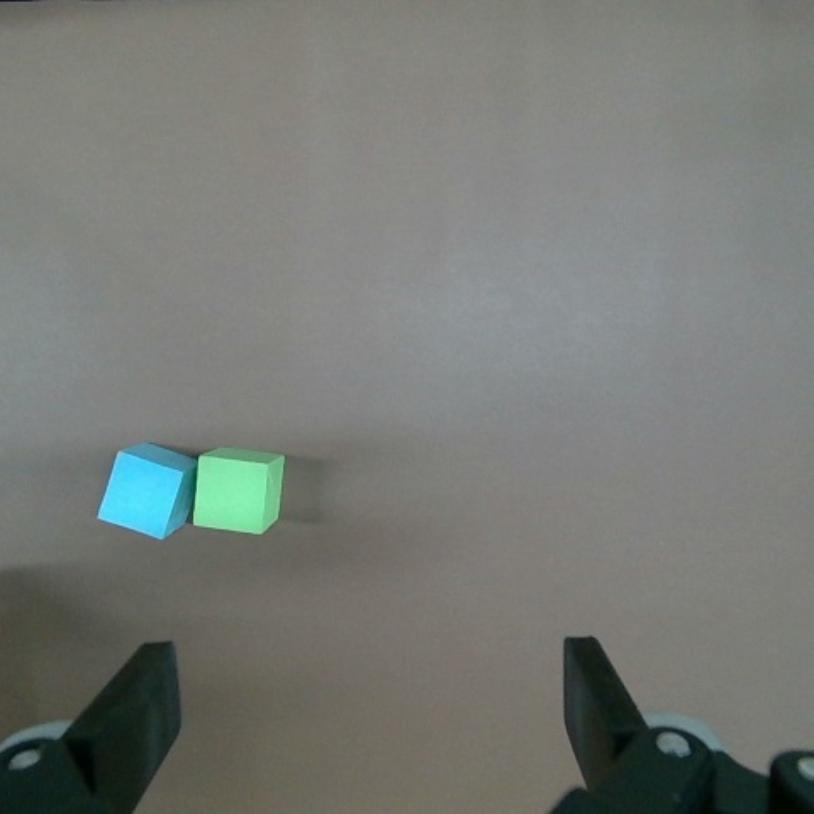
where is the green block at (239, 482) relative to the light blue cube at (153, 479) in camera left/right, up/down, forward/back terms?
Answer:
right: 7.3 centimetres, down: 0.2 centimetres and back: 0.2 centimetres
I need to know whether the green block at (239, 482) is too wide for fingers that open to 10 centimetres. Is it? True or false?
Answer:
false
